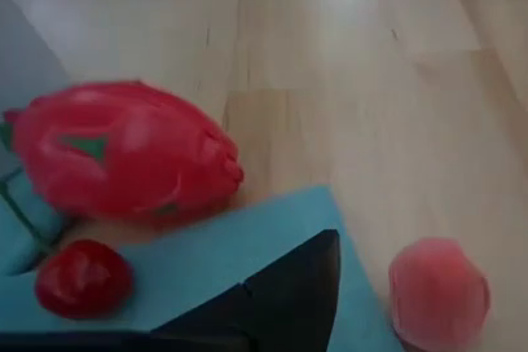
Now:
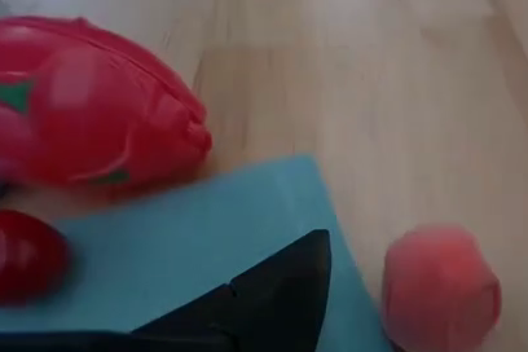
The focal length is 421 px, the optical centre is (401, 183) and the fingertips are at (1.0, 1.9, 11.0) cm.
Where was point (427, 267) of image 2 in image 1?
[427, 272]
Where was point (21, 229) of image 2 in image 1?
[98, 256]
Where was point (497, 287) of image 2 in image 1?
[487, 287]
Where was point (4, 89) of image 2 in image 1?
[84, 142]
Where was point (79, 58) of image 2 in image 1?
[142, 114]
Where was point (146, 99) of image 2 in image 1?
[194, 143]
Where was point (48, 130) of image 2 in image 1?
[119, 172]
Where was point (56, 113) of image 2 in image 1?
[125, 159]
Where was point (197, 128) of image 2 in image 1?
[232, 164]
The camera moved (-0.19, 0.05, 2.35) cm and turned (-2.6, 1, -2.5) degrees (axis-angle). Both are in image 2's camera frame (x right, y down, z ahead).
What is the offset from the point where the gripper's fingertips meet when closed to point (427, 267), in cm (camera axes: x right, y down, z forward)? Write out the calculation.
In image 1: (427, 272)
Lens distortion: small
Without the rotation = (427, 272) rotated by (2.6, -1, 2.5) degrees = (416, 253)
Shift in y = 253 − 267 = -14 px
Pixels from centre = 253 − 183 = 70 px
Depth = (focal length × move down − pixels from centre × move ahead) / shift = (421 × 0.05 − 70 × 2.35) / (-14) = (21.05 − 164.5) / (-14) = -143.45 / (-14) = 10.2 cm
Right of the camera = (x − centre x) × depth / focal length = (427 − 401) × 10.2 / 421 = 0.6 cm
Down from the camera = (y − centre y) × depth / focal length = (267 − 183) × 10.2 / 421 = 2.0 cm
From the fingertips = (right, down, depth) − fingertips = (0.6, 2.0, 10.2) − (1.0, 1.9, 11.0) = (-0.4, 0.1, -0.8) cm
Is that point where the fingertips would close? yes
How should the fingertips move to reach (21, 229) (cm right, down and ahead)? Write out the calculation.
In image 1: (98, 256)
Lens distortion: small
Without the rotation = (98, 256) rotated by (2.6, -1, 2.5) degrees = (86, 224)
Shift in x = 86 − 21 = 65 px
Pixels from centre = 86 − 401 = -315 px
Depth = (focal length × move right − pixels from centre × move ahead) / shift = (421 × (-0.19) − (-315) × 2.35) / 65 = (-79.99 − (-740.25)) / 65 = 660.26 / 65 = 10.2 cm
Right of the camera ≈ -9.4 cm
Down from the camera ≈ 1.1 cm
From the fingertips = (right, down, depth) − fingertips = (-9.4, 1.1, 10.2) − (1.0, 1.9, 11.0) = (-10.4, -0.8, -0.8) cm
Is that point where the fingertips would close? no
